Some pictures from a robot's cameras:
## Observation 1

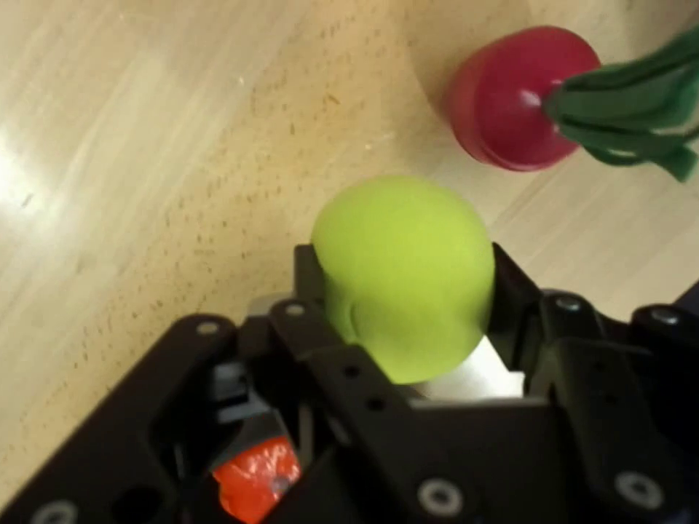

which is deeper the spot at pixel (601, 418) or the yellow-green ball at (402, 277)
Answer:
yellow-green ball at (402, 277)
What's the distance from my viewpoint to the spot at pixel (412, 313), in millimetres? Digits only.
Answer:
143
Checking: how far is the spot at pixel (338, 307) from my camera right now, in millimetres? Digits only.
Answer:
148
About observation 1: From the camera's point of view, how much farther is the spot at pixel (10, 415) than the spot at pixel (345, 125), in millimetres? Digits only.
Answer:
40
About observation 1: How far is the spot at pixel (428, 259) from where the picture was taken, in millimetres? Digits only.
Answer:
143
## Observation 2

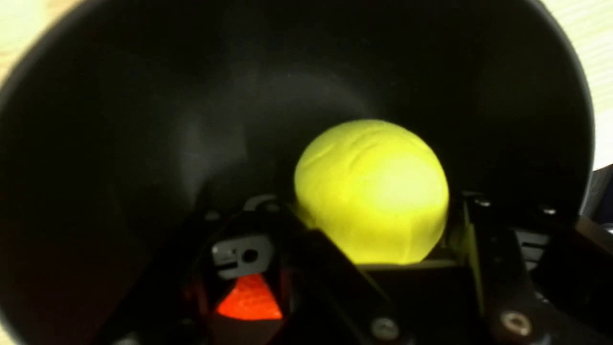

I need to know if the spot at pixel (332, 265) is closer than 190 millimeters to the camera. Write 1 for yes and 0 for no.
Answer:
1
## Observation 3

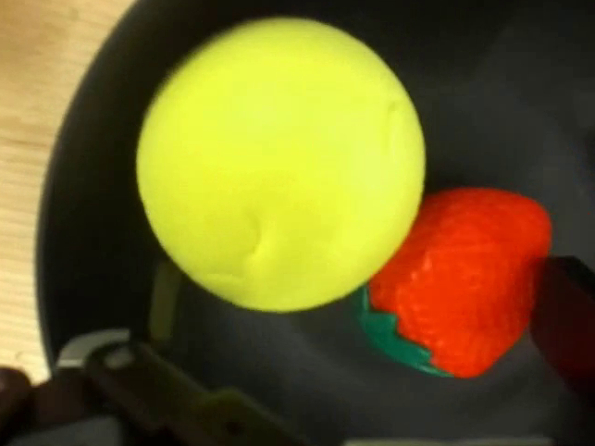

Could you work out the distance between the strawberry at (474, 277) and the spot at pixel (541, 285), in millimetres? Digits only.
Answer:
16
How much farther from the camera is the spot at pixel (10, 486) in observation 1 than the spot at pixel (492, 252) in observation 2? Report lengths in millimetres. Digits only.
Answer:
202
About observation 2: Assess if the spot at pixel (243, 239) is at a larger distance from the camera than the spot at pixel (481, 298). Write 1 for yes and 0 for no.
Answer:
1
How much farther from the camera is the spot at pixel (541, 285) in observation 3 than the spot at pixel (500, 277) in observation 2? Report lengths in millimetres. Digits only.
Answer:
80
